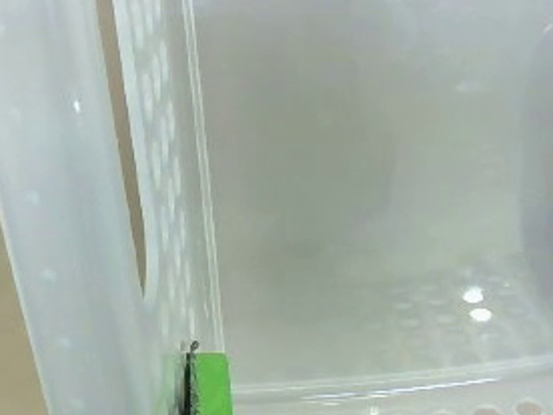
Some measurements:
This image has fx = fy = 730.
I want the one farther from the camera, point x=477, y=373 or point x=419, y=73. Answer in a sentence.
Point x=477, y=373 is further.

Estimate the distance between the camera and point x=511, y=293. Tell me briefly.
Somewhere near 0.191 m.

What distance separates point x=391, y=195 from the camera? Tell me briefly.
0.178 m, roughly.

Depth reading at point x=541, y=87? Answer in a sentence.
The depth is 0.166 m.

